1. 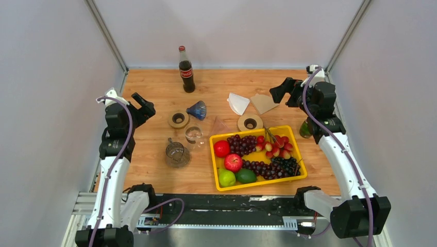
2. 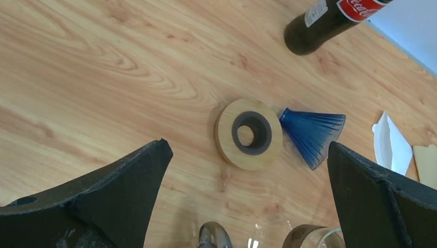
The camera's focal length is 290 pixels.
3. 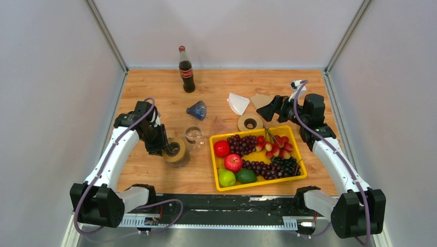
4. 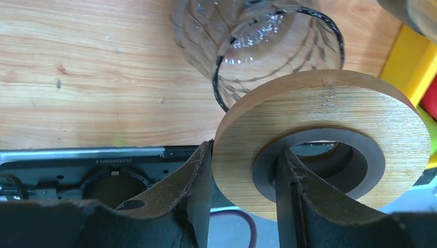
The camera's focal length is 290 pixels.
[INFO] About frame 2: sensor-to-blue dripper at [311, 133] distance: 415 millimetres.
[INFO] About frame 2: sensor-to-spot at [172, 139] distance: 376 millimetres.
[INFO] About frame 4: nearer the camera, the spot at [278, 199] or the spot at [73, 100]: The spot at [278, 199].
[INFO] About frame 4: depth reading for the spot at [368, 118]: 108 millimetres.
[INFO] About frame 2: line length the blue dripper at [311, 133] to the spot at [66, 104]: 319 millimetres.
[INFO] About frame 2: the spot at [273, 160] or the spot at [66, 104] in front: The spot at [66, 104].
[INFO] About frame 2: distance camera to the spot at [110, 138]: 351 millimetres.
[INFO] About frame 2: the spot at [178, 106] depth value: 388 millimetres.
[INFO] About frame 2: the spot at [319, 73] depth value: 494 millimetres.
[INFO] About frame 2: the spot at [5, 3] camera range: 339 millimetres.
